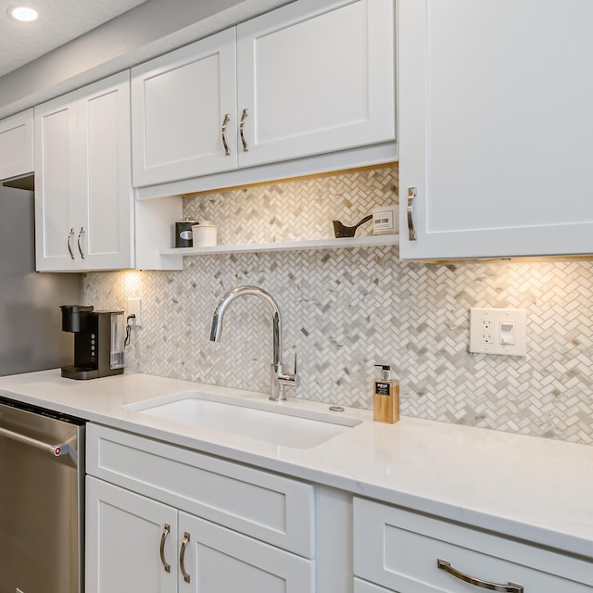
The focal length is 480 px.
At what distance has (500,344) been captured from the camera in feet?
4.60

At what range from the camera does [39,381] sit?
7.20 feet

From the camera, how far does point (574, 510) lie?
89 centimetres

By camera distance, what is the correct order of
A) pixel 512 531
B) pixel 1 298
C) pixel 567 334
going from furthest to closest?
pixel 1 298 → pixel 567 334 → pixel 512 531

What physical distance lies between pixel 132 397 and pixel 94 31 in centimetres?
150

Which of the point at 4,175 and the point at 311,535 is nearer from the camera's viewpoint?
the point at 311,535

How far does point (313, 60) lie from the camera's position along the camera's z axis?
1461mm

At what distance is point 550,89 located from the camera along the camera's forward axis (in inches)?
42.0

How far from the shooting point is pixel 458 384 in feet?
4.86

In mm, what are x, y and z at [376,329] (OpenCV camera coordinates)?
(272, 112, 1642)

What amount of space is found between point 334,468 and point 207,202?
1413 mm

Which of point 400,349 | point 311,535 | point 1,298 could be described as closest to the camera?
point 311,535

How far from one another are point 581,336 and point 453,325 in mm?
342

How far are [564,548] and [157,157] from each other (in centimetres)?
176

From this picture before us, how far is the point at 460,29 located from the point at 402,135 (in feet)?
0.90

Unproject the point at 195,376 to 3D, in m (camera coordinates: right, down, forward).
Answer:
(-0.45, 0.36, 2.17)

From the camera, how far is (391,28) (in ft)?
4.28

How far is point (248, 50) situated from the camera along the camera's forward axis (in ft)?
5.28

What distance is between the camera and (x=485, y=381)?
1.44 meters

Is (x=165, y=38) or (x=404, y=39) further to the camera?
(x=165, y=38)

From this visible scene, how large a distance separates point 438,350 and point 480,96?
0.74 m

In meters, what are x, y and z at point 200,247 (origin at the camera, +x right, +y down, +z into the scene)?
(-0.39, -0.20, 1.98)

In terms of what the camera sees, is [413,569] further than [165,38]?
No
